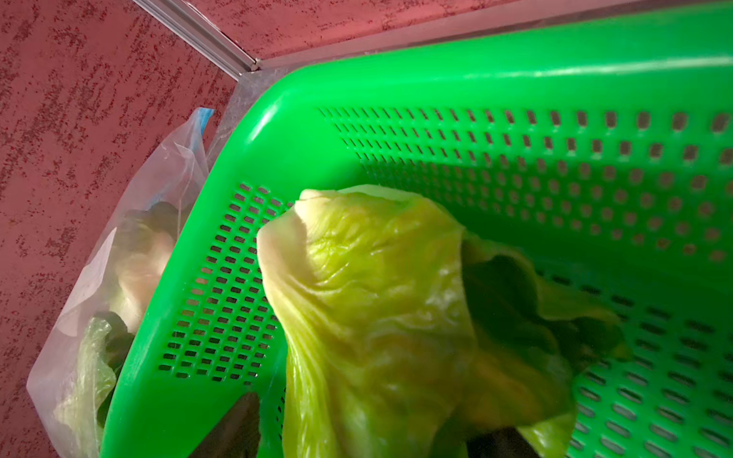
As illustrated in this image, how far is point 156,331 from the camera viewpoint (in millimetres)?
202

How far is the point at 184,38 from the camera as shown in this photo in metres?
0.48

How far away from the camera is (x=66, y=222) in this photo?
42.8 cm

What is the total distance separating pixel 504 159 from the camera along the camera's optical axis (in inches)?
5.29

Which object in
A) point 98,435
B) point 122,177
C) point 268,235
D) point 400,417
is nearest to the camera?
point 400,417

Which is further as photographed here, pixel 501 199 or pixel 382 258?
pixel 501 199

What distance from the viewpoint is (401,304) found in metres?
0.10

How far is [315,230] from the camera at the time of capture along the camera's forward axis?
134 millimetres

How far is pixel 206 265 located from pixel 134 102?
0.39 m

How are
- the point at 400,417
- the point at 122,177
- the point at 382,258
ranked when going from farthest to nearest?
the point at 122,177 → the point at 382,258 → the point at 400,417

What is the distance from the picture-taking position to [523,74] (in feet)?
0.33

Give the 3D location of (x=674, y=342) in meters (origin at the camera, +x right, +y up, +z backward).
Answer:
(0.119, -0.041, -0.128)

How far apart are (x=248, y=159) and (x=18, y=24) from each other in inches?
15.83

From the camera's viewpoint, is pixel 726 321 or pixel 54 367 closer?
pixel 726 321

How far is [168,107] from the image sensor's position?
48.8 centimetres

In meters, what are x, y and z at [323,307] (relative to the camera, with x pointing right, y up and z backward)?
(-0.015, -0.025, -0.108)

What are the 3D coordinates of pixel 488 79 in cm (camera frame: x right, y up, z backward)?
(4.0, 4.6, -10.7)

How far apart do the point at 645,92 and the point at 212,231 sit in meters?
0.22

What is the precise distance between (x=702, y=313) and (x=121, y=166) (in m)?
0.60

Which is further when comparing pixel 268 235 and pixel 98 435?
pixel 98 435

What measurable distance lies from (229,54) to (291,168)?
40.0 centimetres

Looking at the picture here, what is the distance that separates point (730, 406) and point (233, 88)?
0.63 m

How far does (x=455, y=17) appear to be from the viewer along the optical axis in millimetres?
284
